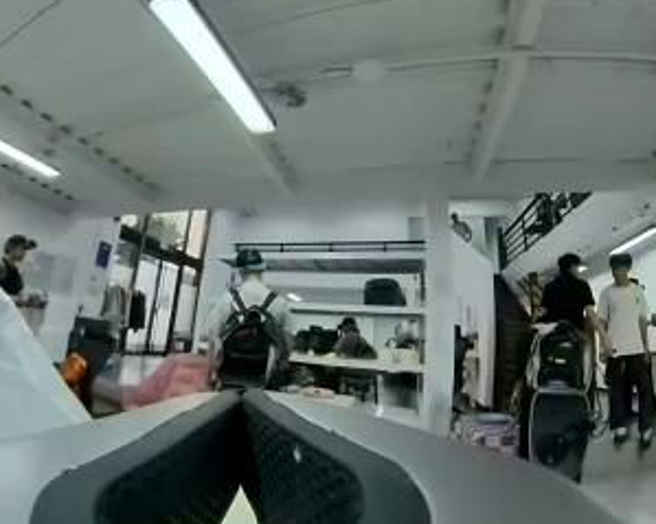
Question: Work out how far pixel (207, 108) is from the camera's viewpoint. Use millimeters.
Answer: 2351 millimeters

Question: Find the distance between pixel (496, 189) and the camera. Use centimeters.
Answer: 308.8 centimeters

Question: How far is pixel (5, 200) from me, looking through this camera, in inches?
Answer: 124.2 inches

